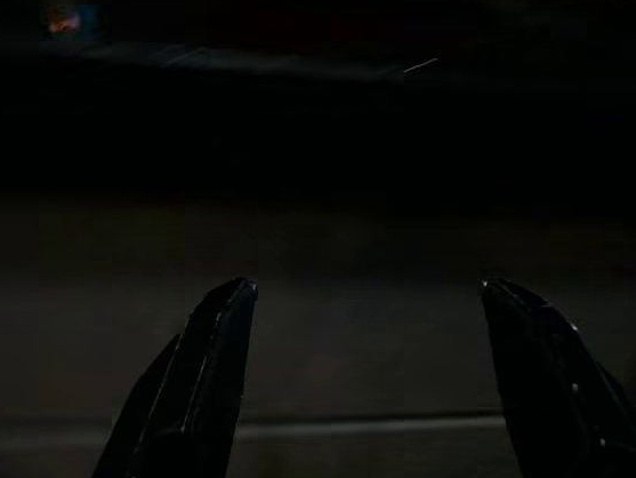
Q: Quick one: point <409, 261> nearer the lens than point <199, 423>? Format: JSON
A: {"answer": false}
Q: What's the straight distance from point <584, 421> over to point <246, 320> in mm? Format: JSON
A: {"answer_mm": 59}
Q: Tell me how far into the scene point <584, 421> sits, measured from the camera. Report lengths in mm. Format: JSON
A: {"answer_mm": 67}
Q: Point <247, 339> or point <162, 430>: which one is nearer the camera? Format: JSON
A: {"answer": "point <162, 430>"}
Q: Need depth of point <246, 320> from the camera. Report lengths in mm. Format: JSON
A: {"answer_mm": 91}
